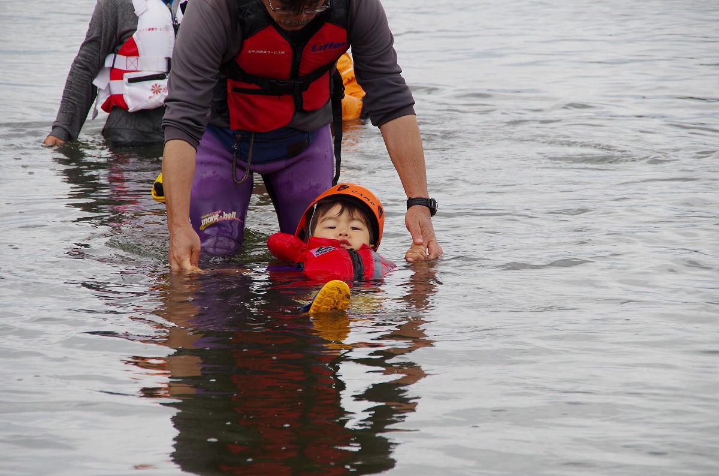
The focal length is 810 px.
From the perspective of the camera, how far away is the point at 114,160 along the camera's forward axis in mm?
8266

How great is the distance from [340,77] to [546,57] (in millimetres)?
11906

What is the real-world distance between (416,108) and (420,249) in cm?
704

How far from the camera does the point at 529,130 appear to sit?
32.9 ft

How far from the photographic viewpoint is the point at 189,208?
4168 mm

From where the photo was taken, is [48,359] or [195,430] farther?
[48,359]

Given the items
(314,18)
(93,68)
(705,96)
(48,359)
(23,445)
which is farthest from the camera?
(705,96)

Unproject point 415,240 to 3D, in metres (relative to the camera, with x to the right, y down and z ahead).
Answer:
(0.33, 0.01, 4.72)

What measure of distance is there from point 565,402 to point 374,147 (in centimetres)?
632

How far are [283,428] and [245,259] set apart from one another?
8.42 feet

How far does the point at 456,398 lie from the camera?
3180 mm

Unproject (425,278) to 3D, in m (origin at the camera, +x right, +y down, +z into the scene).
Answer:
(0.40, 0.24, 4.88)

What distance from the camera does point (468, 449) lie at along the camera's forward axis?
2.80 meters

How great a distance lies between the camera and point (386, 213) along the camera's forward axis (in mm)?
6652

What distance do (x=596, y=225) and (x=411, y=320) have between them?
2432 millimetres

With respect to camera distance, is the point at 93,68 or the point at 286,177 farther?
the point at 93,68

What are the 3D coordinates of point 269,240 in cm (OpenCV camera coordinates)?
(-56, 1, 507)

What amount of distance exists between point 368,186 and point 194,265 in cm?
354

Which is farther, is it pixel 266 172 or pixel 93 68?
pixel 93 68

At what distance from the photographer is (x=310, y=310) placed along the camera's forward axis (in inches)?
161

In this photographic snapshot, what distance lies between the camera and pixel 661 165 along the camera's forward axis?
7945 millimetres

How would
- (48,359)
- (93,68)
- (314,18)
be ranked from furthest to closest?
(93,68)
(314,18)
(48,359)

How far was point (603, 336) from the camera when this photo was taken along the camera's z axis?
385 cm
